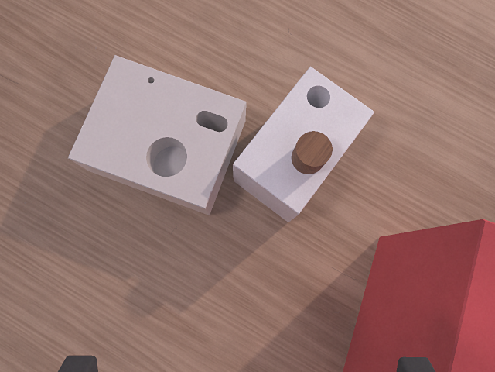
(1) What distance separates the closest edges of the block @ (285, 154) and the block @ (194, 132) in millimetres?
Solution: 8 millimetres
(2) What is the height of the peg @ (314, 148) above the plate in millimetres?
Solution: 22 millimetres
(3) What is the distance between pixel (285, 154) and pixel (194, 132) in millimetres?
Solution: 63 millimetres
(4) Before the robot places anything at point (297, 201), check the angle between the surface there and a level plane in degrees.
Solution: 0°
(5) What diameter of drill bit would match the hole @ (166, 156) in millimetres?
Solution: 27 millimetres
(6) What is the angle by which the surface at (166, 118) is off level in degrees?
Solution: 0°
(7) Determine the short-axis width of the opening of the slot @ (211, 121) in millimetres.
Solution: 11 millimetres
